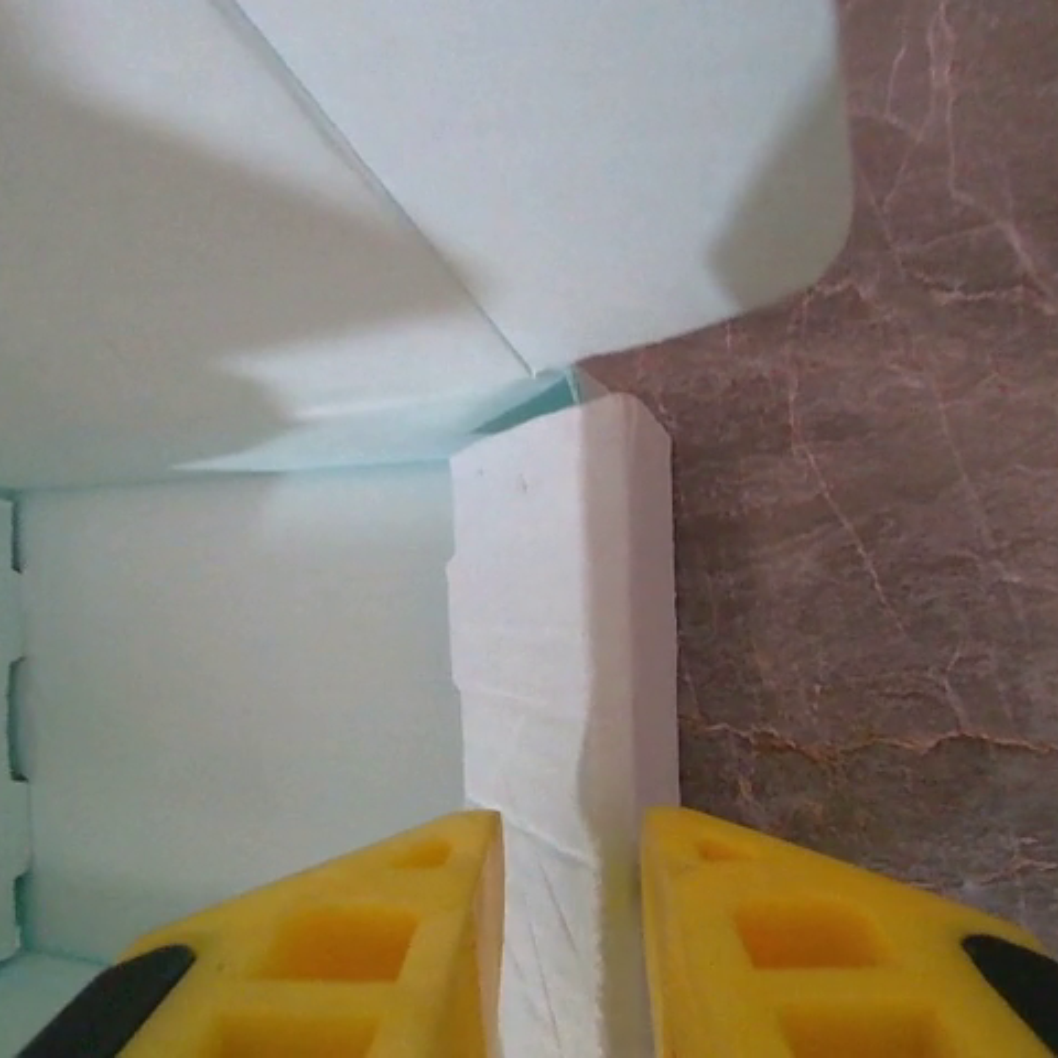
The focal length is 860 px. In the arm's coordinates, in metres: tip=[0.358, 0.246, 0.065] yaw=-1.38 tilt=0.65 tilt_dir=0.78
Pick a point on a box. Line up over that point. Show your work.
Box: at (261, 545)
Spot straight below the gripper: (603, 822)
Offset right in the image ~ -0.081 m
Offset up in the image ~ 0.036 m
Image right, in the arm's axes = (cos(yaw), sin(yaw)) = (cos(-1.38), sin(-1.38)) = (0.190, -0.982)
Image up, in the arm's axes = (-sin(yaw), cos(yaw)) = (0.982, 0.190)
Move = offset right * image right + offset up * image up = -0.081 * (0.190, -0.982) + 0.036 * (0.982, 0.190) = (0.020, 0.086) m
Target = tip + move = (0.358, 0.246) + (0.020, 0.086) = (0.378, 0.332) m
Distance to move = sqrt(0.020**2 + 0.086**2) = 0.088 m
Lined up already (within 0.02 m)? 0.088 >= 0.02, so no
